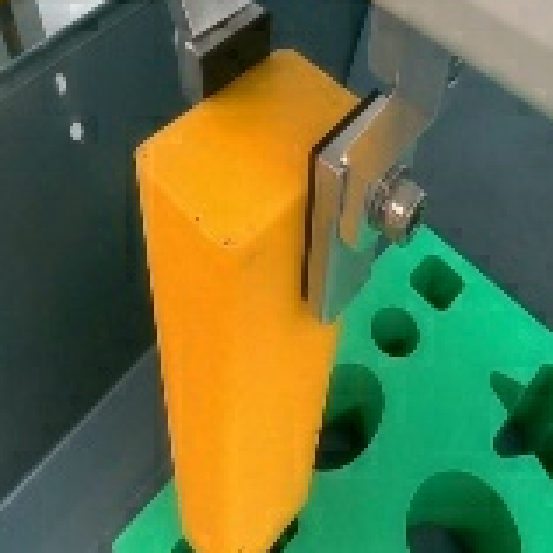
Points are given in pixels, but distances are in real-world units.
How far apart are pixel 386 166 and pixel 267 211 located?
2.6cm

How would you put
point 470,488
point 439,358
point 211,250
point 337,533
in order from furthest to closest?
point 439,358 > point 470,488 > point 337,533 > point 211,250

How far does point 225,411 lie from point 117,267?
0.641 feet

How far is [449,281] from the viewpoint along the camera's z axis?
1.086 ft

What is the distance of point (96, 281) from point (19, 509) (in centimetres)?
10.5

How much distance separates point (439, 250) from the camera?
333 mm

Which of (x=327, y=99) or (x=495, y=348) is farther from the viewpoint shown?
(x=495, y=348)

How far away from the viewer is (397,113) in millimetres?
113

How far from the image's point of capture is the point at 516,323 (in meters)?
0.31

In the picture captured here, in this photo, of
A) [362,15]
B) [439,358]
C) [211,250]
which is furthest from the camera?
[362,15]

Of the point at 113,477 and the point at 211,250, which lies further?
the point at 113,477

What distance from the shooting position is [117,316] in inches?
12.82

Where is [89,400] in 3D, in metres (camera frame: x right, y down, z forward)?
(-0.113, 0.056, 0.322)

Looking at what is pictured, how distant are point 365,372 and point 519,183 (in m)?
0.16

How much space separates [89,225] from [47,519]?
0.12 meters

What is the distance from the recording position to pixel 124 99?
0.30 metres

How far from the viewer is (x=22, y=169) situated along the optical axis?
0.27 meters

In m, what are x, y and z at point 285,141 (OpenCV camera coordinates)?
(0.002, -0.022, 0.123)

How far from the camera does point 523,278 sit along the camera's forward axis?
365mm

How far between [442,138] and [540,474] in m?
0.19

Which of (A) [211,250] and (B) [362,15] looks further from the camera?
(B) [362,15]

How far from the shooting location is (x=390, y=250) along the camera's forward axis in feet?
1.09

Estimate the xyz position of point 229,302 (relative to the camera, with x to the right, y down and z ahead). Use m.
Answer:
(-0.010, 0.004, 0.119)
